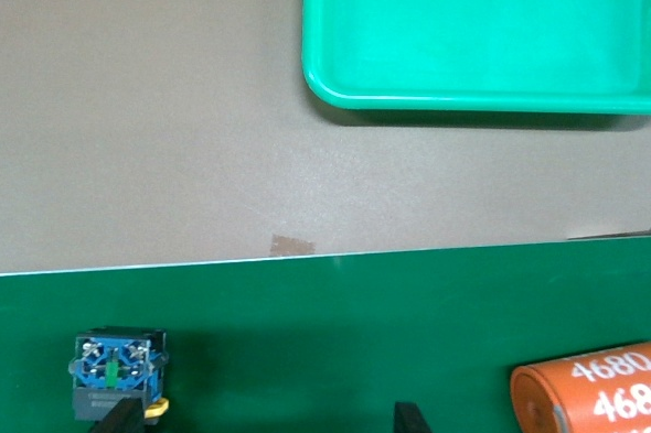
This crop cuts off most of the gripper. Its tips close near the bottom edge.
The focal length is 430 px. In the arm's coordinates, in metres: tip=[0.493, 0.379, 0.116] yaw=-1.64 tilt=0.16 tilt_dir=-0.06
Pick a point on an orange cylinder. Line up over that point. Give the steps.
Orange cylinder: at (580, 404)
Spot straight below the gripper: (278, 379)
Gap right in the image ≈ 0.136 m
Gap up in the image ≈ -0.007 m
Image right, in the arm's axes = (cos(yaw), sin(yaw)) = (cos(-1.64), sin(-1.64)) = (-0.069, -0.998)
Image up, in the arm's axes = (-sin(yaw), cos(yaw)) = (0.998, -0.069)
Move = gap right · image right + gap up · image up = 0.136 · (-0.069, -0.998) + (-0.007) · (0.998, -0.069) = (-0.016, -0.135) m
New position = tip + move = (0.493, 0.379) + (-0.016, -0.135) = (0.477, 0.244) m
Distance to move = √((-0.016)² + (-0.135)²) = 0.136 m
Lined up to begin with (within 0.02 m)? 0.136 ≥ 0.02, so no
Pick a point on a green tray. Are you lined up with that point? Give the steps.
Green tray: at (486, 51)
Spot straight below the gripper: (278, 379)
Gap right in the image ≈ 0.141 m
Gap up in the image ≈ 0.204 m
Image right, in the arm's axes = (cos(yaw), sin(yaw)) = (cos(-1.64), sin(-1.64)) = (-0.069, -0.998)
Image up, in the arm's axes = (-sin(yaw), cos(yaw)) = (0.998, -0.069)
Move = gap right · image right + gap up · image up = 0.141 · (-0.069, -0.998) + 0.204 · (0.998, -0.069) = (0.194, -0.155) m
New position = tip + move = (0.493, 0.379) + (0.194, -0.155) = (0.687, 0.224) m
Distance to move = √(0.194² + (-0.155)²) = 0.248 m
Lined up (within 0.02 m)? 0.248 ≥ 0.02, so no
